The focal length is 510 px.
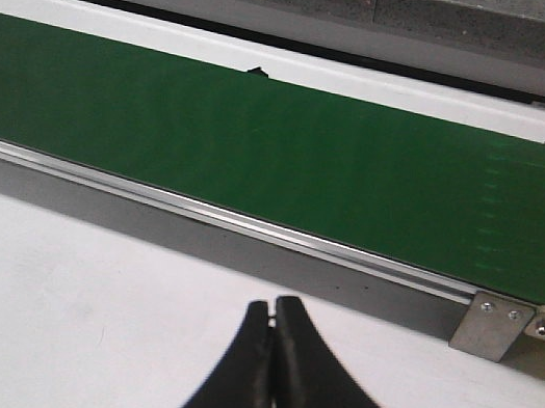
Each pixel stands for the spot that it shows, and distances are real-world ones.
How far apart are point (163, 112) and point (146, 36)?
0.25 m

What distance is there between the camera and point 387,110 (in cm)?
41.3

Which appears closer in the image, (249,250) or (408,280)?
(408,280)

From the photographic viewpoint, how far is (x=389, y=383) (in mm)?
338

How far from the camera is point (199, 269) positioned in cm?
39.6

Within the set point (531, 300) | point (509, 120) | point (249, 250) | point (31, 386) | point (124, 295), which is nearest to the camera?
point (531, 300)

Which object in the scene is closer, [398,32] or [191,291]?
[191,291]

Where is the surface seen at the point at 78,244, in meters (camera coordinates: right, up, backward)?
(-0.154, -0.032, -0.410)

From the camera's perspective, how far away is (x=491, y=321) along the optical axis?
0.32 meters

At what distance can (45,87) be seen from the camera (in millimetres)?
432

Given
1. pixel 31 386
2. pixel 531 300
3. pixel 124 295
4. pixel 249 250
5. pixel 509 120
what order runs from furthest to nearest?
pixel 509 120 → pixel 249 250 → pixel 124 295 → pixel 31 386 → pixel 531 300

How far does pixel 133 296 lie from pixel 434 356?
217 millimetres

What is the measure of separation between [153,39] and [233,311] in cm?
38.1

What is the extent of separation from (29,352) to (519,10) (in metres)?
0.49

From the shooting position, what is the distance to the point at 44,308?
37.2 cm

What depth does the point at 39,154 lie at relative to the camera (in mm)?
379

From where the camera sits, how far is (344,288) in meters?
0.39

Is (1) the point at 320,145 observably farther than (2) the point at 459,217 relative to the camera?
Yes

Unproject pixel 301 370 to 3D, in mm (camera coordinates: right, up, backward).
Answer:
(5, -27, -83)

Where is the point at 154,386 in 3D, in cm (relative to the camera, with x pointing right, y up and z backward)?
(-7.7, -11.9, -33.6)

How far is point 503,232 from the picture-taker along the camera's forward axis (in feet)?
1.10

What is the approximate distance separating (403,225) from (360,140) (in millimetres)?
85

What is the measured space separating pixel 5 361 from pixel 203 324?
0.431 ft
